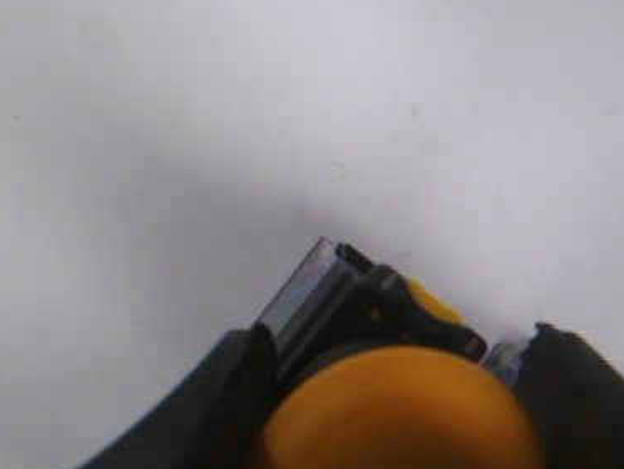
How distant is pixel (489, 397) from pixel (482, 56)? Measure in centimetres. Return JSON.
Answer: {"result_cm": 13.2}
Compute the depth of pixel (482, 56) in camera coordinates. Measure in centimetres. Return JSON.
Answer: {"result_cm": 21.6}
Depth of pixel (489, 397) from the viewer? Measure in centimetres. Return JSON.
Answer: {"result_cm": 10.5}
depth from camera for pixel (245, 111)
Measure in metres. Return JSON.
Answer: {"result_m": 0.212}
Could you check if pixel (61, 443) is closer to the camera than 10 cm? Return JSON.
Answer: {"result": false}
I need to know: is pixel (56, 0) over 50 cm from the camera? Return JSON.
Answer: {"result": false}
